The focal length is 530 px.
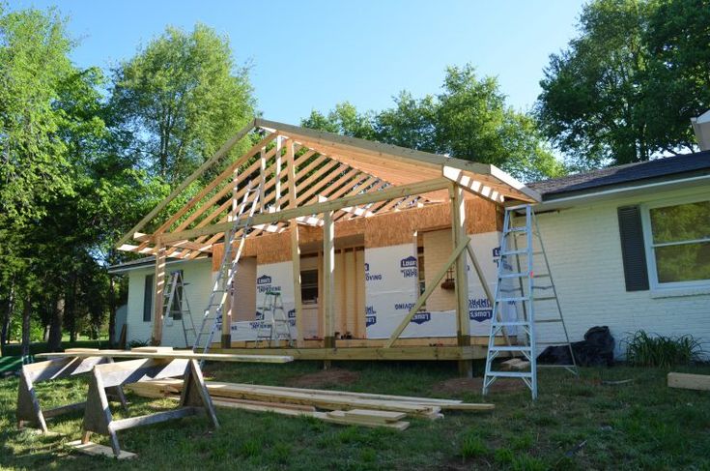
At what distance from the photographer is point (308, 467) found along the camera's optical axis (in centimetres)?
408

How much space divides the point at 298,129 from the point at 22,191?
10470 mm

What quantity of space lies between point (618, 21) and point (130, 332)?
26.7 meters

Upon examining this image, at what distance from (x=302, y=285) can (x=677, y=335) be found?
354 inches

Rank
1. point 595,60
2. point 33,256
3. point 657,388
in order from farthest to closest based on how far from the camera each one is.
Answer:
point 595,60 → point 33,256 → point 657,388

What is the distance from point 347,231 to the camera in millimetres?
12188

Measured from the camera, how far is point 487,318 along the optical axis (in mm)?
9703

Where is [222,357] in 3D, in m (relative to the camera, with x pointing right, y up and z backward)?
(-1.27, -1.16, -5.02)

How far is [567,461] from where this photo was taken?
153 inches

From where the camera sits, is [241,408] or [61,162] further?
[61,162]

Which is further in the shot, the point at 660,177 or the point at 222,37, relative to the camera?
the point at 222,37

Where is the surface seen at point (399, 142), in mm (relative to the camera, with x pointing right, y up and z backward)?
(2722, 5681, -32188)

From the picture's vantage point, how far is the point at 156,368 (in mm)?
5613

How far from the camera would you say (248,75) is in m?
29.2

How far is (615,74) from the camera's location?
87.6 ft

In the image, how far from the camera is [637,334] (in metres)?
9.09

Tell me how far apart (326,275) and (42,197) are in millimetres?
12281

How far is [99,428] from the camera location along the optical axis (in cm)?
486

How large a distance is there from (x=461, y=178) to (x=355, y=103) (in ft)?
95.7

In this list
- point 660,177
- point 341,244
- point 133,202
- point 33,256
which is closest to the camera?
point 660,177

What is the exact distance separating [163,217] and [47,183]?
726 cm

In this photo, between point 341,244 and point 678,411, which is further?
point 341,244

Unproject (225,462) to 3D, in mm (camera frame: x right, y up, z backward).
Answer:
(-1057, -1853, -4289)
